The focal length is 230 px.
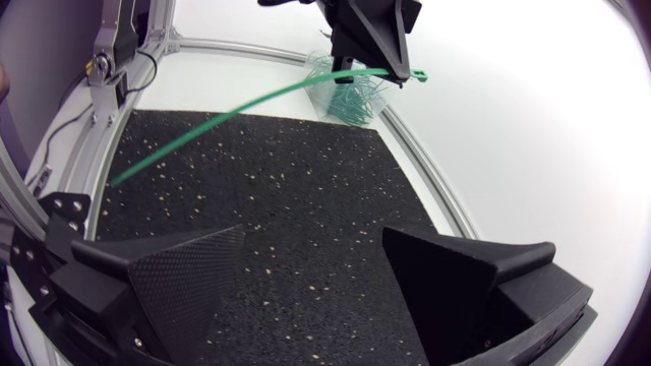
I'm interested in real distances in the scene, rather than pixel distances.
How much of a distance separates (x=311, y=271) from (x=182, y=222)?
0.182 m

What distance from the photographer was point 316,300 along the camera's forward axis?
0.259 m

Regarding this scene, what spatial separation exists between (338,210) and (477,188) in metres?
0.365

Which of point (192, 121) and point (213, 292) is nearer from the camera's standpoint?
point (213, 292)

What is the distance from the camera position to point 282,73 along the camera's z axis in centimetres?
66.9

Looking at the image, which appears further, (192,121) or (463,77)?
(463,77)

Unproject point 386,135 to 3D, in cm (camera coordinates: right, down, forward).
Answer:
(20.1, -10.3, 63.9)

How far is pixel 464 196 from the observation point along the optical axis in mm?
492

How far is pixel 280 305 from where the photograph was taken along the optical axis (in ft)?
0.784

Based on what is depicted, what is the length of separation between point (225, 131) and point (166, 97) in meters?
0.190

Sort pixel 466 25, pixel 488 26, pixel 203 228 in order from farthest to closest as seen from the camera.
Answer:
1. pixel 466 25
2. pixel 488 26
3. pixel 203 228

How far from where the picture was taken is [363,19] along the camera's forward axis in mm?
132

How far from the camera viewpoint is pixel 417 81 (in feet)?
2.034

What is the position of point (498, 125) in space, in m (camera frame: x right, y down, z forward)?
(0.421, -0.106, 0.402)

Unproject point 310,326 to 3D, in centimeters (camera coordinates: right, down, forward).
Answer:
(-0.6, 18.6, 23.2)

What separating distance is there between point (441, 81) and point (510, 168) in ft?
0.992

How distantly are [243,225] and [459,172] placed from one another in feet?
1.684

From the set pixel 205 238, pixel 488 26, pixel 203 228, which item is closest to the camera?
pixel 205 238

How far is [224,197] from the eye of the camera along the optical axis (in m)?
0.309

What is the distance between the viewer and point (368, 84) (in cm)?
48.5

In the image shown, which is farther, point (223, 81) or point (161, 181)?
point (223, 81)

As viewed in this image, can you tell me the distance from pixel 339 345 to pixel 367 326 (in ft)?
0.161

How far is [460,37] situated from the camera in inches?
18.14
